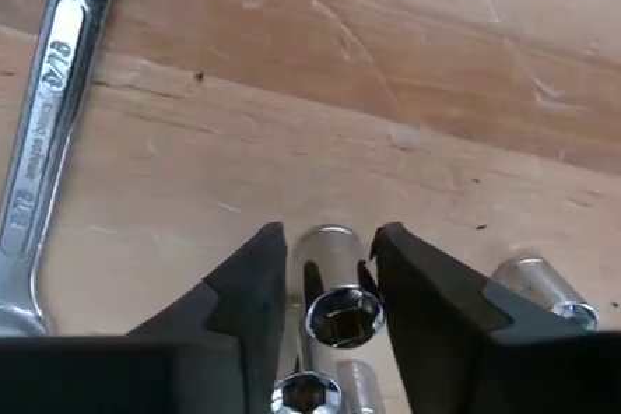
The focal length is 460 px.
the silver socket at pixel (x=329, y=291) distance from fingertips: 1.6 centimetres
